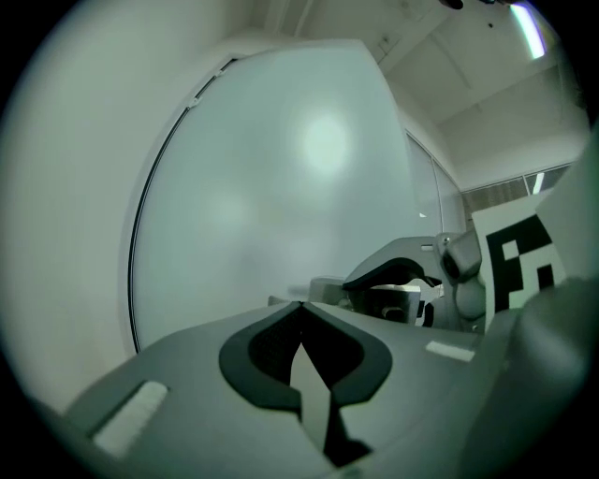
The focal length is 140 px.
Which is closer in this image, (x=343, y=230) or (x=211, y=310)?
(x=211, y=310)

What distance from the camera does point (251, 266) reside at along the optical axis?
1.644ft

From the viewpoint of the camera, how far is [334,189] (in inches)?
24.30

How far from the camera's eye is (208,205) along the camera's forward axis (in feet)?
1.519

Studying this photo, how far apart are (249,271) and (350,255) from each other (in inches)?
16.99

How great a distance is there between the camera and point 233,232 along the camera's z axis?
0.486 m

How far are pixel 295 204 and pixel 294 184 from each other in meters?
0.085

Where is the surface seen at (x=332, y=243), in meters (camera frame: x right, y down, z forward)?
(0.142, 0.026, 0.594)

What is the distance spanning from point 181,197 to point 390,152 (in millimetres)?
1200

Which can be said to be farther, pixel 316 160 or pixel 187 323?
pixel 316 160

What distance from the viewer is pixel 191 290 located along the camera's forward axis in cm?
42.5

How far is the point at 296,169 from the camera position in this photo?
57.0 centimetres

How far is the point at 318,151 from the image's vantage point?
61.0 centimetres

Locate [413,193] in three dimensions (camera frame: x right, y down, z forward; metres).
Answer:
(0.808, -0.317, 0.820)

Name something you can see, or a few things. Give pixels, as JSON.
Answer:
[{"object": "frosted glass door", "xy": [280, 179]}]

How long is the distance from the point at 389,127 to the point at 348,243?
1.023 m

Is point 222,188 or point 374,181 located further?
point 374,181

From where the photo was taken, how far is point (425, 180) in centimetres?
91.3
